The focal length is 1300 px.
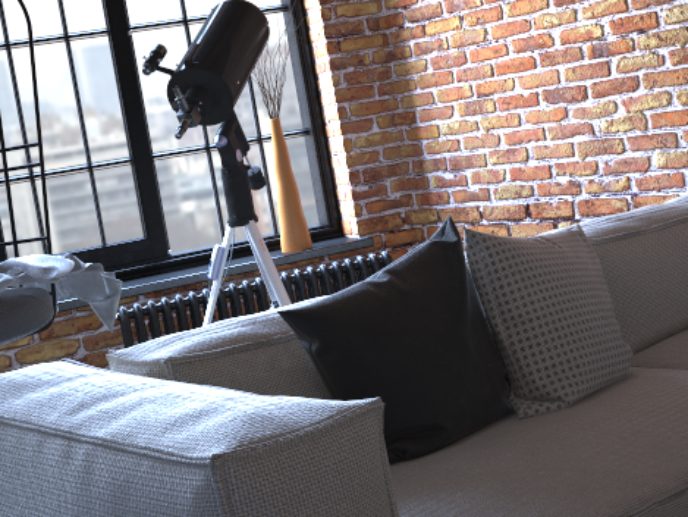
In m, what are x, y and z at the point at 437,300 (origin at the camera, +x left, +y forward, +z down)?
(-0.18, 2.49, 0.08)

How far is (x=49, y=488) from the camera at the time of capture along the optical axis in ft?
6.59

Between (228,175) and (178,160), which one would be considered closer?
(228,175)

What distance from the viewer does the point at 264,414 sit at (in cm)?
173

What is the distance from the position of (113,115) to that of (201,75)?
127 feet

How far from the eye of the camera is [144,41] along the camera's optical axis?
138 ft

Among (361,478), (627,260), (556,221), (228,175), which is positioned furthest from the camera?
(556,221)

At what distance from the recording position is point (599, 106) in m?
4.35

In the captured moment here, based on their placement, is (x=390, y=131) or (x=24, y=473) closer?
(x=24, y=473)

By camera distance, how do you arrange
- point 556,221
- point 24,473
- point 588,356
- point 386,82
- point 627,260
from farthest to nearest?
point 386,82
point 556,221
point 627,260
point 588,356
point 24,473

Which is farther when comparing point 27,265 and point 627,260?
point 27,265

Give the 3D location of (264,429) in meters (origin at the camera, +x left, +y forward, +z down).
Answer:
(0.10, 1.68, 0.21)

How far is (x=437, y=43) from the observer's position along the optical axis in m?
4.97

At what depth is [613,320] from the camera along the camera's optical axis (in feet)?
8.83

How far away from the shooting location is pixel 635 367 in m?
2.84

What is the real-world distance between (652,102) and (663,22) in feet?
0.87

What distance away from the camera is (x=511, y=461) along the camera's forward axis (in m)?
2.22

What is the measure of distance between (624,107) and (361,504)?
285 centimetres

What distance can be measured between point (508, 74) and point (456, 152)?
0.45 meters

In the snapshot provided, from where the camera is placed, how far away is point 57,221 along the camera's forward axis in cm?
4201

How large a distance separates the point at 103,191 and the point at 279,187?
3778cm

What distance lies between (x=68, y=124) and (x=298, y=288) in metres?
38.1

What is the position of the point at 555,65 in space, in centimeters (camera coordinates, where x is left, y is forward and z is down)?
(-74, 448, -67)
